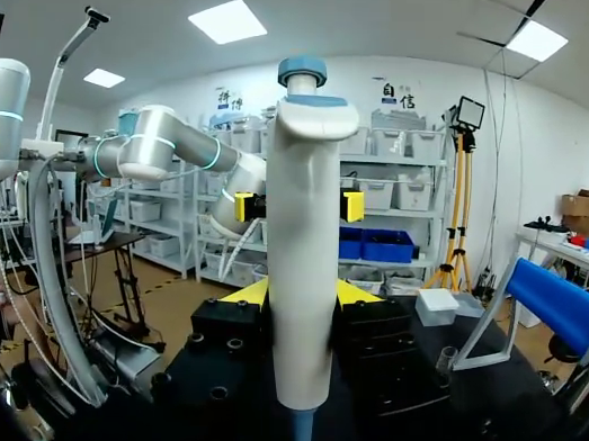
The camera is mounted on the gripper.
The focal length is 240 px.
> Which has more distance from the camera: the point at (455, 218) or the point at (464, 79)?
point at (464, 79)
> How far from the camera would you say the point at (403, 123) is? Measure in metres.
2.09
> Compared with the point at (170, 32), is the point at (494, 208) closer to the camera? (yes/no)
no
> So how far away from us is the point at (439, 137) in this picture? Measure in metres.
1.57
